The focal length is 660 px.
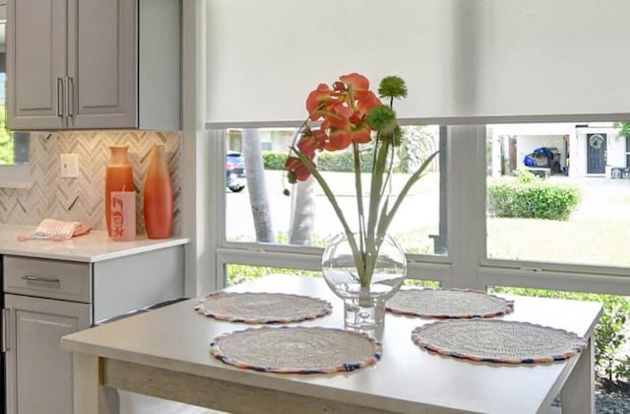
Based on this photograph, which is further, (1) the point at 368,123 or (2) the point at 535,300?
(2) the point at 535,300

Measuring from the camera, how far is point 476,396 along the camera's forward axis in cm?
110

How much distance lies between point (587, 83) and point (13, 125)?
2570 mm

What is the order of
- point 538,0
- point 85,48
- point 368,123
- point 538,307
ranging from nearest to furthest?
point 368,123, point 538,307, point 538,0, point 85,48

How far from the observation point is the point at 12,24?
10.4ft

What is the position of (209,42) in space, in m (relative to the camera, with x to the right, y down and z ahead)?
(-0.50, -0.77, 3.10)

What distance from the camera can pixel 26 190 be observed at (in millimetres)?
3586

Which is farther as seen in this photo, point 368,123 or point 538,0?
point 538,0

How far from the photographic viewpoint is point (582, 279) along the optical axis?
2428 millimetres

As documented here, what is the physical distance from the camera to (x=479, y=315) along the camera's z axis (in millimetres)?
1629

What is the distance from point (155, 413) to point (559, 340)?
3.44ft

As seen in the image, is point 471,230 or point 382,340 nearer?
point 382,340

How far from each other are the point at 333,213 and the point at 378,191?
4.78 ft

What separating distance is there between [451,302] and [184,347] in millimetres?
746

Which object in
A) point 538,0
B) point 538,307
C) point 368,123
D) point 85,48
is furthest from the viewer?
point 85,48

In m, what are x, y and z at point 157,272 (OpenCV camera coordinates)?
(-0.71, 0.30, 2.97)

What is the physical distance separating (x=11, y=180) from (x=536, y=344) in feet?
10.4

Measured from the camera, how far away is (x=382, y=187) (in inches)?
60.6

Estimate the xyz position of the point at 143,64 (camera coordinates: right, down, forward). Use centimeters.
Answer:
(-75, -62, 287)

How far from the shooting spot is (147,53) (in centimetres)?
290

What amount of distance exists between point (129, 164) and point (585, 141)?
6.64 ft

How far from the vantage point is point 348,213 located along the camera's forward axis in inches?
114

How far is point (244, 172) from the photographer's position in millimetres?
3148
